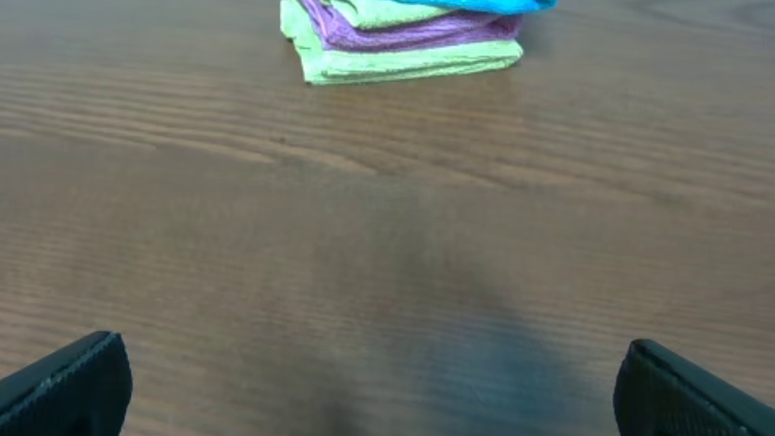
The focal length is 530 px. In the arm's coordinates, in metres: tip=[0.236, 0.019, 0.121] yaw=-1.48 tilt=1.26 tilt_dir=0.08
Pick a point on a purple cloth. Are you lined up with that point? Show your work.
Purple cloth: at (461, 27)
Where the gripper would land, going straight down: below the image
Gap right in the image ~ 0.065 m
Gap up in the image ~ 0.283 m
Image right, in the arm's axes = (cos(yaw), sin(yaw)) = (cos(-1.48), sin(-1.48)) = (0.091, -0.996)
Image up, in the arm's axes = (-sin(yaw), cos(yaw)) = (0.996, 0.091)
Move = gap right * image right + gap up * image up = 0.065 * (0.091, -0.996) + 0.283 * (0.996, 0.091) = (0.288, -0.039) m
New position = tip + move = (0.236, 0.019) + (0.288, -0.039) = (0.524, -0.020) m
Distance to move = sqrt(0.288**2 + (-0.039)**2) = 0.291 m
Lined up (within 0.02 m)? 0.291 >= 0.02, so no
